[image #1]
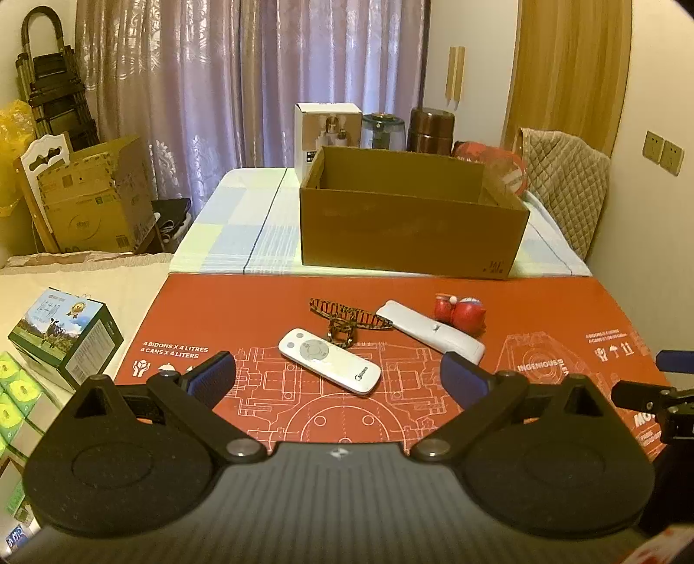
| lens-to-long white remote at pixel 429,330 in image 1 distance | 38 centimetres |
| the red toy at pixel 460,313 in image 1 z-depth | 37 centimetres |
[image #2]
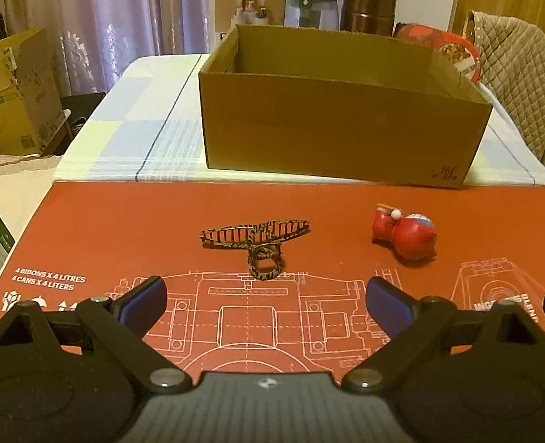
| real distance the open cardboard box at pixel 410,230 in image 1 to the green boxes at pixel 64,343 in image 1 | 71 centimetres |
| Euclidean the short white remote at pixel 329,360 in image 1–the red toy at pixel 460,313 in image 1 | 17 centimetres |
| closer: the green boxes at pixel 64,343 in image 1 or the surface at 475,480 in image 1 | The surface at 475,480 in image 1 |
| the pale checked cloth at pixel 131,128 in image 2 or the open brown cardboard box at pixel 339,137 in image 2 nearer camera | The open brown cardboard box |
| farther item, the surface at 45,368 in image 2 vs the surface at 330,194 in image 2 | The surface at 330,194 in image 2 |
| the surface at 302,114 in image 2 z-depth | 34 centimetres |
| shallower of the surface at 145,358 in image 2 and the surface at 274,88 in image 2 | The surface at 145,358 in image 2 |
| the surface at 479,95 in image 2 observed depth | 33 centimetres |
